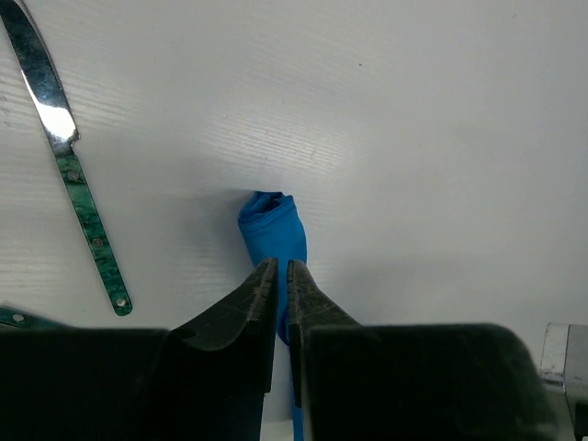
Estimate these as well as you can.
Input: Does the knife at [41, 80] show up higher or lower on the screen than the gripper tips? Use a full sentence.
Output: The knife at [41, 80] is higher in the picture.
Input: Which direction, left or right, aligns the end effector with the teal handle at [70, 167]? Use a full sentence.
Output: Horizontally, the teal handle at [70, 167] is offset from the gripper to the left.
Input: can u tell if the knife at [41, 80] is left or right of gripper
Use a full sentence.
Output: The side of the gripper that the knife at [41, 80] is on is the left.
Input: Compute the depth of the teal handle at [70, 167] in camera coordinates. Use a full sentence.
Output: Seen from the camera, the teal handle at [70, 167] lies at a depth of 0.227 meters.
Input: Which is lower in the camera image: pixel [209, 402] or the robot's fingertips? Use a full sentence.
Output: In the camera image, pixel [209, 402] appears lower than the robot's fingertips.
